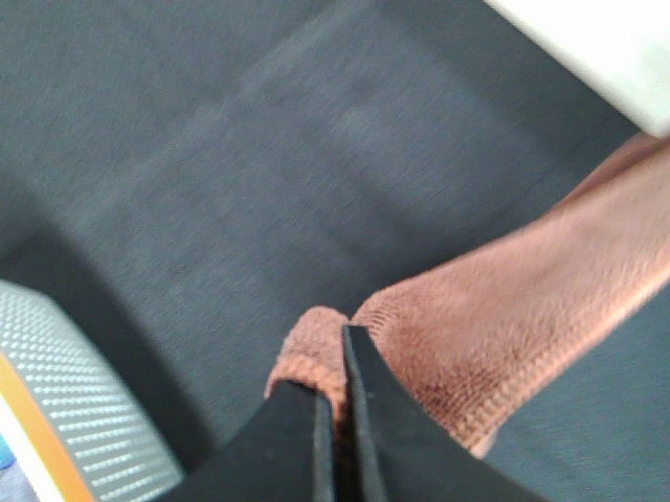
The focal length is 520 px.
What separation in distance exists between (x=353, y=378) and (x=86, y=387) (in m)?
0.33

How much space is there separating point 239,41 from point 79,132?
0.550ft

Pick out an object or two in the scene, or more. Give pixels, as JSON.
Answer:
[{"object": "towel", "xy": [501, 325]}]

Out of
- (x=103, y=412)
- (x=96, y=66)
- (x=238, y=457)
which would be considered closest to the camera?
(x=238, y=457)

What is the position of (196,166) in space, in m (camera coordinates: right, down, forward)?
(-0.120, -0.054, 0.454)

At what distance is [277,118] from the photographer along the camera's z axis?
460 mm

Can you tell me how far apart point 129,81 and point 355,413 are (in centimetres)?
47.3

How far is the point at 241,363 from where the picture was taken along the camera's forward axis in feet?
1.33

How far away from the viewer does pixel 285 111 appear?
0.46 metres

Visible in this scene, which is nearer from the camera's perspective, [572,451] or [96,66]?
[572,451]

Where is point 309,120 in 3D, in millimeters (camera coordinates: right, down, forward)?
(-21, -95, 457)

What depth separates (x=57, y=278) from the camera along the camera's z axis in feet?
1.43

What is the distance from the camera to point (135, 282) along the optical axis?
0.43 metres

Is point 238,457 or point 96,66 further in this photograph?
point 96,66

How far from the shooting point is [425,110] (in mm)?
451

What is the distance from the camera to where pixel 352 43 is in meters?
0.47

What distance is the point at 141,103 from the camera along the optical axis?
1.558ft

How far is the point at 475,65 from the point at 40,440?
424 millimetres
